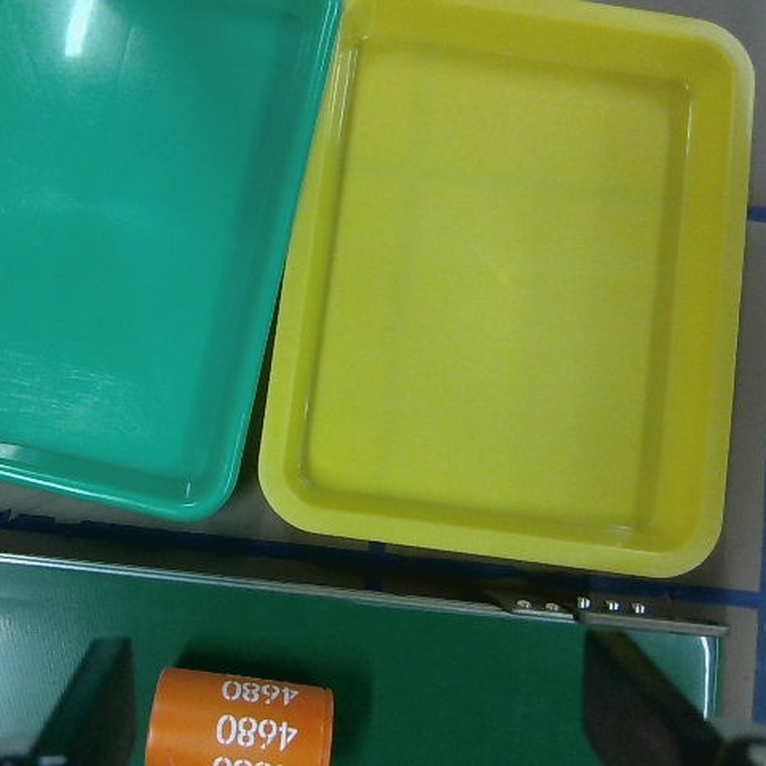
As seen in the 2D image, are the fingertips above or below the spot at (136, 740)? The fingertips appear above the spot at (136, 740) in the 2D image.
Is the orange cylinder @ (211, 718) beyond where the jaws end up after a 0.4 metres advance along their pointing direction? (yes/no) no
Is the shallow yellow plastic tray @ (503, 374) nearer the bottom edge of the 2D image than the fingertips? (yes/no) No.
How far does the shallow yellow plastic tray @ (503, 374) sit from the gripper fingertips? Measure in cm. About 31.1 centimetres.
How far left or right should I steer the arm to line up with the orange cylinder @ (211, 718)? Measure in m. It's 0.052 metres to the left.
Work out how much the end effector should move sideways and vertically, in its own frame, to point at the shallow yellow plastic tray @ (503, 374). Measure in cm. Move the gripper 11.0 centimetres to the right and 3.1 centimetres up.
